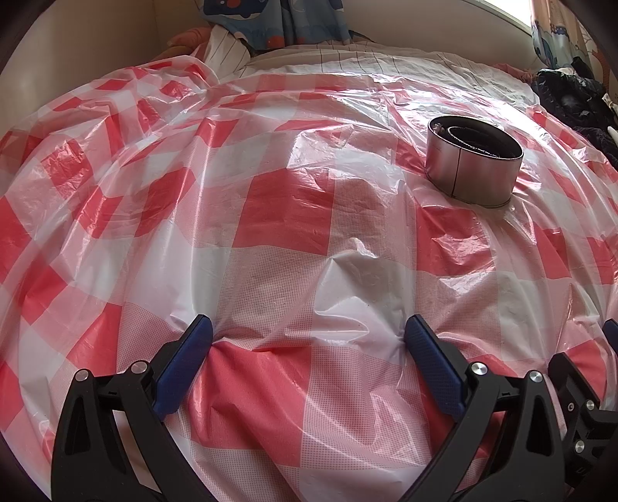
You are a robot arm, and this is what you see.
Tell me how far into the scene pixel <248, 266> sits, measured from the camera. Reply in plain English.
It's roughly 120 millimeters from the lens.
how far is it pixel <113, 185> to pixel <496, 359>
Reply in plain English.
About 361 millimeters apart.
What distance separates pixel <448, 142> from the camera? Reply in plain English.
Close to 153 millimeters.
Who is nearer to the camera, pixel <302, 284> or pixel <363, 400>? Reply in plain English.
Pixel <363, 400> is closer to the camera.
